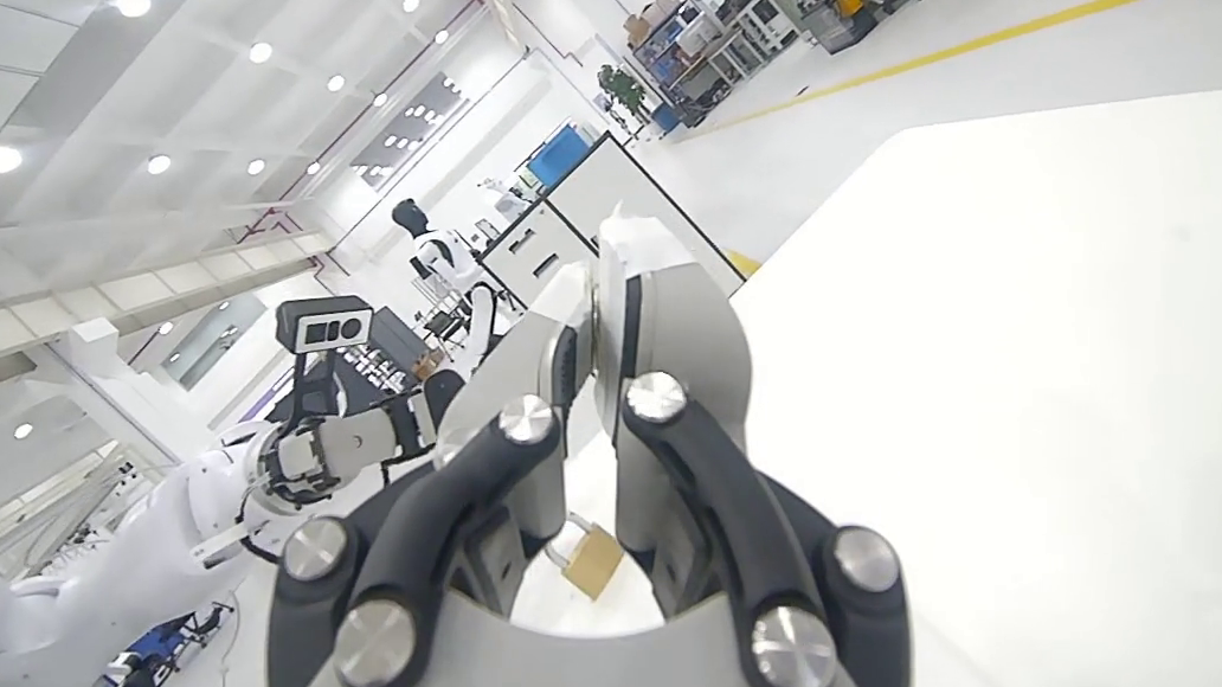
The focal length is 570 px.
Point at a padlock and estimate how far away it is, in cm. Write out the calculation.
Pixel: (592, 564)
Edges: (567, 578), (603, 528)
Size in the image = √((603 - 567)² + (578 - 528)²) = 62 px
Actual size ≈ 4.5 cm
Depth = focal length × actual size / size in the image = 570 × 4.5 / 62 = 41.4 cm
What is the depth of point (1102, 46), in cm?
175.1
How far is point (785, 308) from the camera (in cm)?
51.7
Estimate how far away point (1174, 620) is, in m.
0.165
